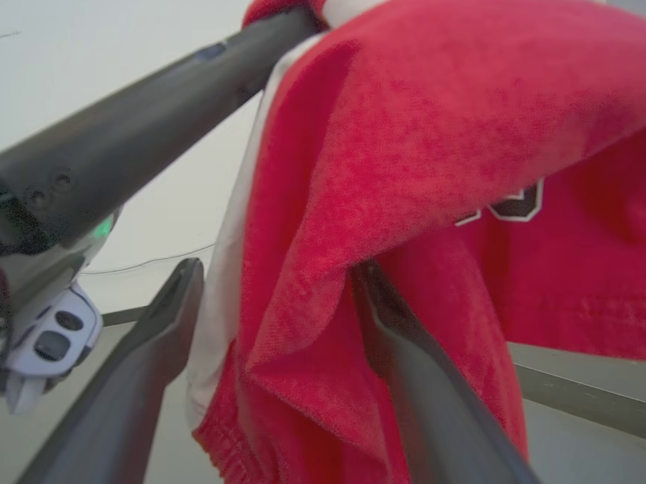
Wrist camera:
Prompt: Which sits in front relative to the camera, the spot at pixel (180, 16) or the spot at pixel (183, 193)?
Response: The spot at pixel (180, 16)

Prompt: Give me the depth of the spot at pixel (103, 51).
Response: 29.9 inches

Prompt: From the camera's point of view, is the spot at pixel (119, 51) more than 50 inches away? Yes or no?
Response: No

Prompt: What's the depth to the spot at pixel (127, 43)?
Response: 30.2 inches

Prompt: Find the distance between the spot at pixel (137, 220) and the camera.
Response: 37.2 inches

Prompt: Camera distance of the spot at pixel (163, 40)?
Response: 31.0 inches

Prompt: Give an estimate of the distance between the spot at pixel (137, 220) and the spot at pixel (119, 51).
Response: 16.4 inches

